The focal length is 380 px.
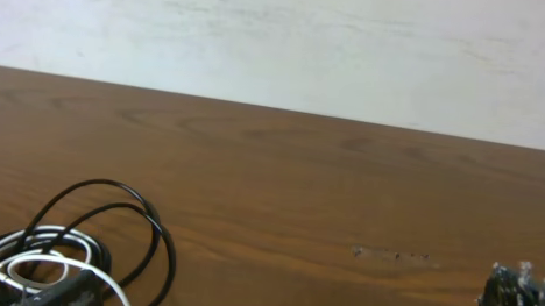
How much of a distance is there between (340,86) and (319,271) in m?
0.339

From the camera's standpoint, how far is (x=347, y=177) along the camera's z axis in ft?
1.485

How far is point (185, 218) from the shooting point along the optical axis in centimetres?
36.8

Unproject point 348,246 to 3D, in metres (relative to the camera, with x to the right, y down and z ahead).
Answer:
(0.072, 0.087, 0.348)

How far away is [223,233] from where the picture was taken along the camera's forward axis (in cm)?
35.3

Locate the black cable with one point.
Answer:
(155, 227)

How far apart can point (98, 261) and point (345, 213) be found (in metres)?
0.235

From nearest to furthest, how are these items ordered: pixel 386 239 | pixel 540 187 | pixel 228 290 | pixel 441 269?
pixel 228 290 → pixel 441 269 → pixel 386 239 → pixel 540 187

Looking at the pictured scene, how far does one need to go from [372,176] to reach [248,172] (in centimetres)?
15.1

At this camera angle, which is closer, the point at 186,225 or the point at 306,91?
the point at 186,225

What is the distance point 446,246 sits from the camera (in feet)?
1.173

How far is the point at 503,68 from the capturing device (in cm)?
53.0

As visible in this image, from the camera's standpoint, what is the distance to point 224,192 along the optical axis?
408 millimetres

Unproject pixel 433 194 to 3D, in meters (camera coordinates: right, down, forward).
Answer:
(0.189, 0.049, 0.434)

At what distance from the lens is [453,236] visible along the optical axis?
370 mm

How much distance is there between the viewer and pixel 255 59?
58.5 centimetres

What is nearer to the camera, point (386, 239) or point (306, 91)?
point (386, 239)

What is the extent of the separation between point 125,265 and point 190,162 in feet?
0.552
